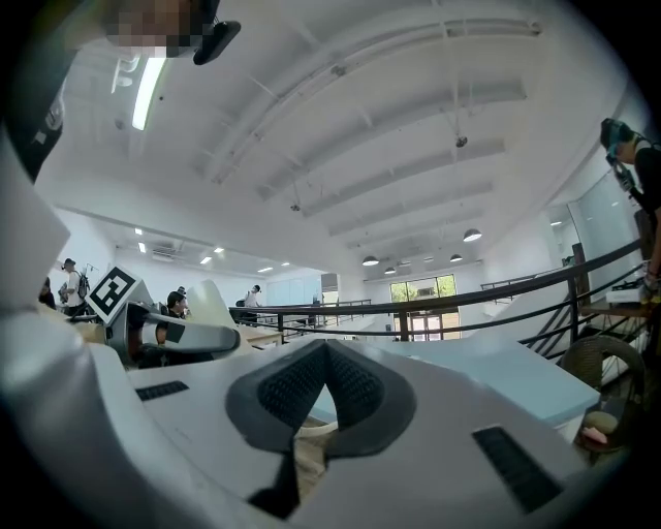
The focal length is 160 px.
Q1. Which is further off, point (337, 287) or point (206, 223)?
A1. Point (337, 287)

Q2. Estimate the camera's range to point (263, 146).
A2. 2.37 metres

Q3. Looking at this photo, is point (469, 276) or point (364, 147) farther from where the picture was taken?
A3. Point (469, 276)

Q4. Which has the lower depth value, point (369, 221) or point (311, 175)?
A4. Point (311, 175)

Q5. What is the true 3D distance from point (364, 147) to point (469, 276)?
A5. 7.45 metres

